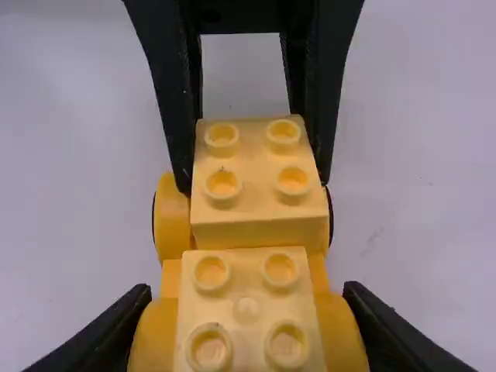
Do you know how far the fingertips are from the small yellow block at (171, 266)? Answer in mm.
27mm.
